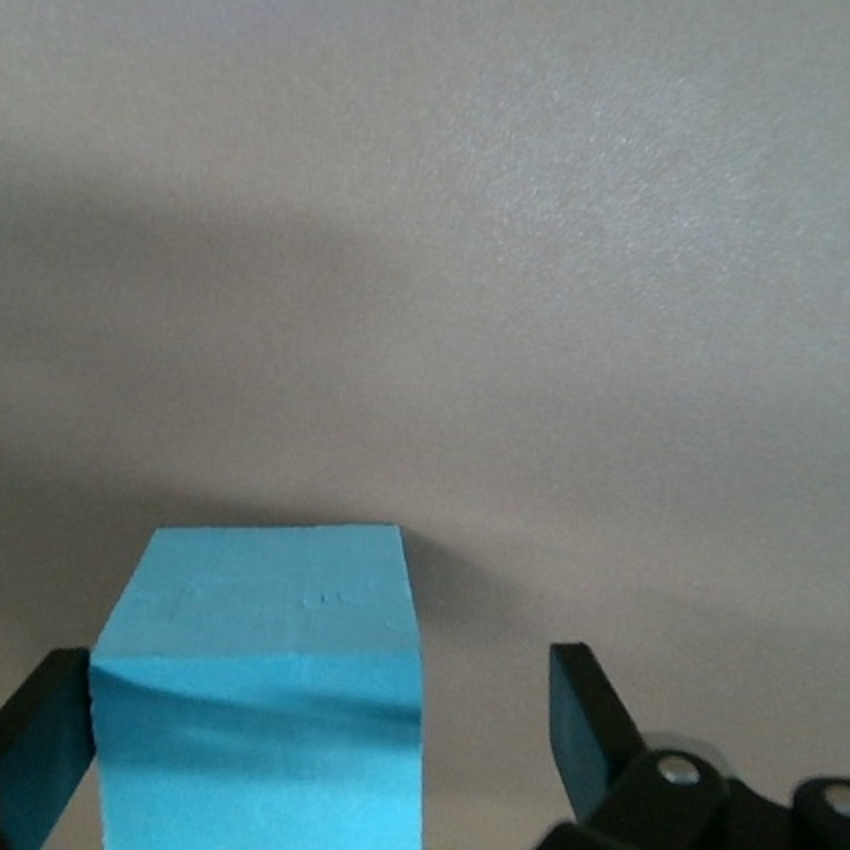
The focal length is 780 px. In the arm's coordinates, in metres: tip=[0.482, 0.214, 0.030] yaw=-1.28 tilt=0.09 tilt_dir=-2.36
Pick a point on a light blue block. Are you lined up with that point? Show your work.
Light blue block: pixel (257, 669)
Where the gripper would land: (323, 654)
Error right in the picture ≈ -0.011 m
Error up in the picture ≈ 0.011 m
Picture right, in the arm's axes = (cos(yaw), sin(yaw)) = (cos(-1.28), sin(-1.28)) = (0.287, -0.958)
Picture up, in the arm's axes = (-sin(yaw), cos(yaw)) = (0.958, 0.287)
Move = error right × picture right + error up × picture up = -0.011 × (0.287, -0.958) + 0.011 × (0.958, 0.287) = (0.007, 0.014) m
Goal = tip + move = (0.482, 0.214) + (0.007, 0.014) = (0.489, 0.228) m
Distance to move = √(0.007² + 0.014²) = 0.016 m
Lined up (within 0.02 m)? 0.016 < 0.02, so yes
